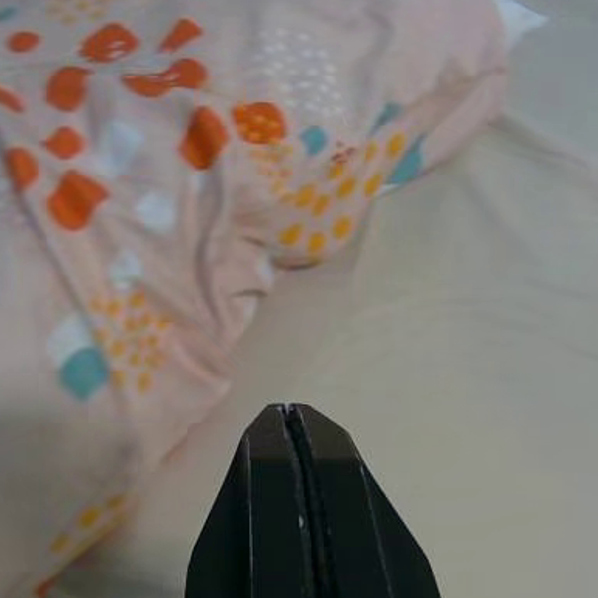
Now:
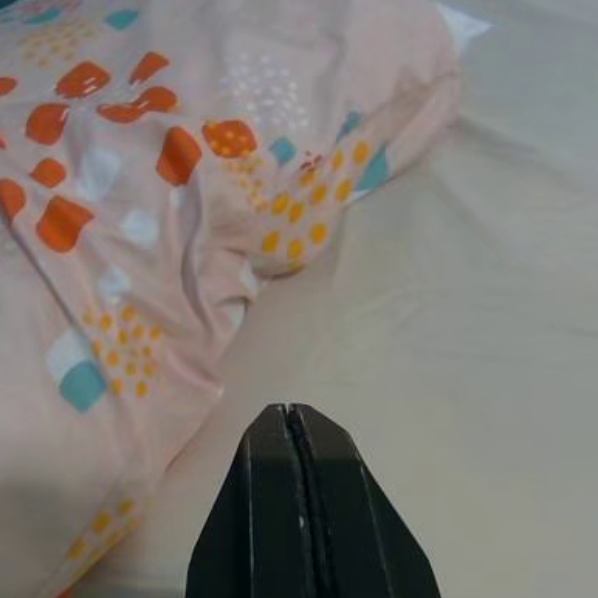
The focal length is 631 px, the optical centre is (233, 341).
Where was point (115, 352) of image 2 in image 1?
[120, 341]
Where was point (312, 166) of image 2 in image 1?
[343, 158]
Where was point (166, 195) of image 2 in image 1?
[187, 179]
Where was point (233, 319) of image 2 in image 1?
[245, 313]
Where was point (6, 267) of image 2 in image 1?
[13, 241]
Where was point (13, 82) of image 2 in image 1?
[35, 39]
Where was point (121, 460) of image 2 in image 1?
[117, 453]
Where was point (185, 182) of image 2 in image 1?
[208, 166]
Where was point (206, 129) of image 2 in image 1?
[236, 111]
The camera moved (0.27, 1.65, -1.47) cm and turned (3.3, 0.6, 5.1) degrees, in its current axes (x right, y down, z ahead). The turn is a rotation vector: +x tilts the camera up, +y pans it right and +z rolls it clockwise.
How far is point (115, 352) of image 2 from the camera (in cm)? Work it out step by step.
In image 1: (120, 341)
Lens distortion: small
With the camera's turn undone = (120, 341) rotated by (-3.3, -0.6, -5.1) degrees = (115, 388)
Parallax in y = 388 - 352 = 36 px
Pixels from centre = 388 - 341 = 47 px
Depth = (focal length * move down - pixels from centre * move ahead) / parallax = (631 * 1.65 - 47 * (-1.47)) / 36 = (1041.15 - (-69.09)) / 36 = 1110.24 / 36 = 30.8 cm
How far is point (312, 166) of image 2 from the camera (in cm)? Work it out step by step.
In image 1: (343, 158)
Lens distortion: small
With the camera's turn undone = (343, 158) rotated by (-3.3, -0.6, -5.1) degrees = (320, 188)
Parallax in y = 188 - 166 = 22 px
Pixels from centre = 188 - 341 = -153 px
Depth = (focal length * move down - pixels from centre * move ahead) / parallax = (631 * 1.65 - (-153) * (-1.47)) / 22 = (1041.15 - 224.91) / 22 = 816.24 / 22 = 37.1 cm
